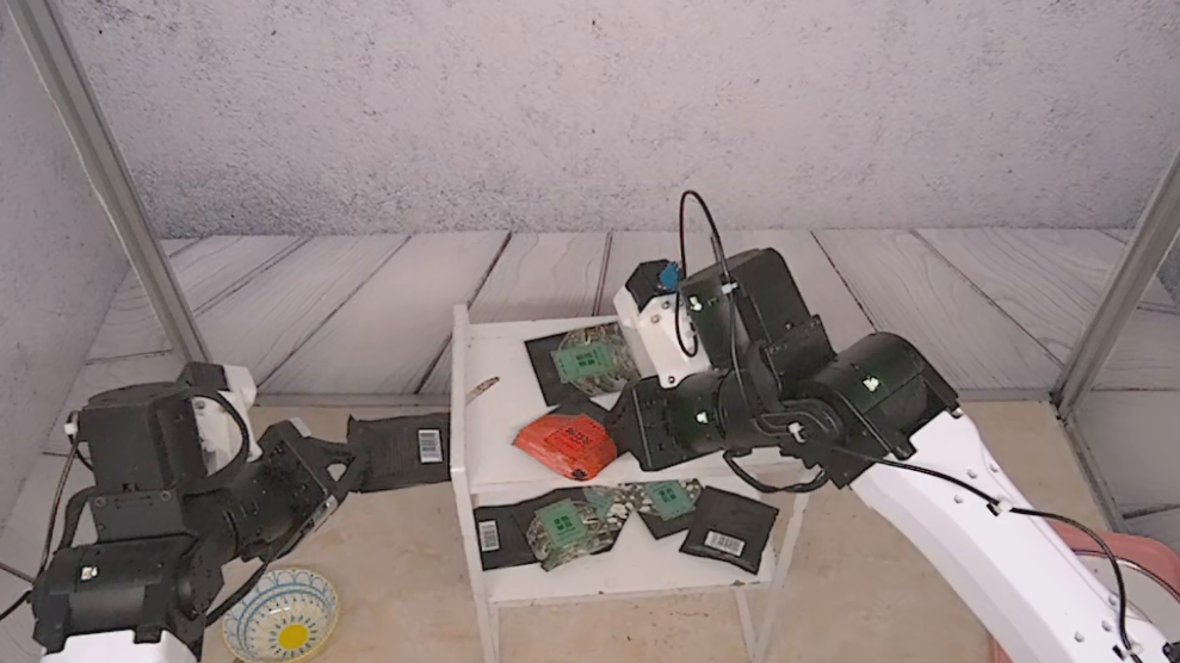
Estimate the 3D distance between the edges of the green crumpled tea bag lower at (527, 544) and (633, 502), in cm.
11.4
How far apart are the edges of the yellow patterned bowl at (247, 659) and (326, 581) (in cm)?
11.6
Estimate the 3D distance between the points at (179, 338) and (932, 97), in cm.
94.8
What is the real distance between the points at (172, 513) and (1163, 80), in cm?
103.6
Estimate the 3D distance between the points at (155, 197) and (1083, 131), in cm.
104.7
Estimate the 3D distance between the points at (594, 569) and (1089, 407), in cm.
79.6
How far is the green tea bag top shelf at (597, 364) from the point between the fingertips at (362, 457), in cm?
21.8
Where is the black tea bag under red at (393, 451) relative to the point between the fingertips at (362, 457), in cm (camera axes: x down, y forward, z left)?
-0.5, 0.2, -2.5
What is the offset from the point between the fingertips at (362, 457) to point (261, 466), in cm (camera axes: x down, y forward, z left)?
0.7, -9.9, 4.4
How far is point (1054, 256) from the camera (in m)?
1.115
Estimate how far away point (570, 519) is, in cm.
89.2
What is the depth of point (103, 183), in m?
0.990
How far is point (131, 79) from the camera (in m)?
0.939
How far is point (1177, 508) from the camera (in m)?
1.063
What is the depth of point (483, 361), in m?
0.817
